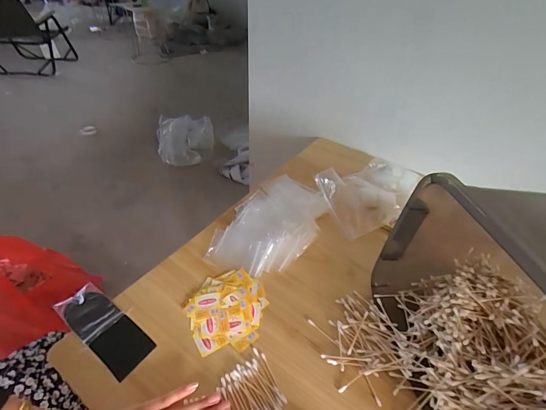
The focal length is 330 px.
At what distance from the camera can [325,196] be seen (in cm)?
68.4

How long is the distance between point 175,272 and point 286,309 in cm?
20.9

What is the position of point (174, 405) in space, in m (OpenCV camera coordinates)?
(-0.122, 0.249, 0.407)

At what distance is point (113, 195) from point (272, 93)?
3.624ft

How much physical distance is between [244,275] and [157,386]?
8.03 inches

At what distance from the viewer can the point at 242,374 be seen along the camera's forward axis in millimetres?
443

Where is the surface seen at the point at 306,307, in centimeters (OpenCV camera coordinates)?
(5.4, 16.5, 52.9)

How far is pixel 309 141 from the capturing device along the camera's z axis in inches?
37.30

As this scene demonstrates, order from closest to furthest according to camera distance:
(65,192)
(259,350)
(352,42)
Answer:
(259,350), (352,42), (65,192)

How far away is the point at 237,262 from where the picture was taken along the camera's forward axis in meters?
0.583

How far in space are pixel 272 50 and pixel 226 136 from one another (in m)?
1.143

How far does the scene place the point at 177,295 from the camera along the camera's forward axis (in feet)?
1.786

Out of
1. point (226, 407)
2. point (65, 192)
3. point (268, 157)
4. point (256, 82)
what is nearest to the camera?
point (226, 407)

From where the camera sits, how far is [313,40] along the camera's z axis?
28.71 inches

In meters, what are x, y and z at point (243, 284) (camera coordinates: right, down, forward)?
(-0.049, 0.134, 0.553)

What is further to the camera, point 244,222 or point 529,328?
point 244,222

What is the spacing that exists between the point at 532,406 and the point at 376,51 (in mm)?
676

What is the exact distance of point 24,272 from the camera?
0.879m

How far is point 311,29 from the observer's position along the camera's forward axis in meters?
0.706

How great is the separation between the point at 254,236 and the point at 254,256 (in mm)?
39

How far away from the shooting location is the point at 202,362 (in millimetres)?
462

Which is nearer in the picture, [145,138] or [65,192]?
[65,192]
